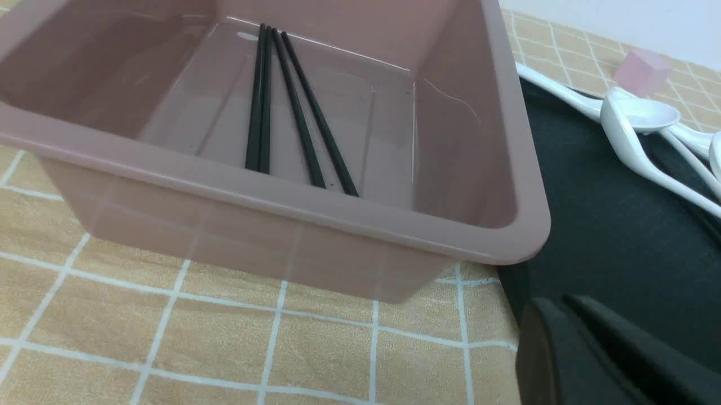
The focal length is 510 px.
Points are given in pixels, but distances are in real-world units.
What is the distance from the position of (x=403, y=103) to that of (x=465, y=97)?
9.6 centimetres

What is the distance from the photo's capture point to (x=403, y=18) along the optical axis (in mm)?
411

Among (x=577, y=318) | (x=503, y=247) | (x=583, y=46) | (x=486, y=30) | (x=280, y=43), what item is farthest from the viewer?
(x=583, y=46)

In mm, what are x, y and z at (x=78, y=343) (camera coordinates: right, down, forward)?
(-116, 55, 209)

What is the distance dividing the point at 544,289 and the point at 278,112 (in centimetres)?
20.7

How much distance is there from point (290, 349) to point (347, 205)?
0.290ft

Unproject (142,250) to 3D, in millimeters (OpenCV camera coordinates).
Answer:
(-106, 20, 247)

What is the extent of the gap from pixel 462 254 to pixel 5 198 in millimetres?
219

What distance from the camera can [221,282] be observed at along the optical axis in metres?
0.247

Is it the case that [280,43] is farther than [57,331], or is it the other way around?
[280,43]

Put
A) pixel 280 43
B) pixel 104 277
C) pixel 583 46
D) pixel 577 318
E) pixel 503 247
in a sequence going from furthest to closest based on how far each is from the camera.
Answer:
pixel 583 46, pixel 280 43, pixel 104 277, pixel 503 247, pixel 577 318

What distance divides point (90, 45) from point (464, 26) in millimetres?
241

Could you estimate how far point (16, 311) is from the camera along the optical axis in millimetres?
211

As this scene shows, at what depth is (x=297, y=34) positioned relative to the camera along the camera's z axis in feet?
1.393

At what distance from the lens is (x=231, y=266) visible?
24.9 cm

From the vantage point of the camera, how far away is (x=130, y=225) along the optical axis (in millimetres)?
227

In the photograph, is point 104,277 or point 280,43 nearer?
point 104,277

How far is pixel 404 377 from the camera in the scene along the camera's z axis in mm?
239

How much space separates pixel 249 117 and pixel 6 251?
0.162 m

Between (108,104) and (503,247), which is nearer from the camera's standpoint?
(503,247)

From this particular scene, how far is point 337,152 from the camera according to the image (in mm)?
338

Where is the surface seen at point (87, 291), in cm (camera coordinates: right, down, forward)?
(-12.1, 3.6, 22.6)

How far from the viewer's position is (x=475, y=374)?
0.250 meters
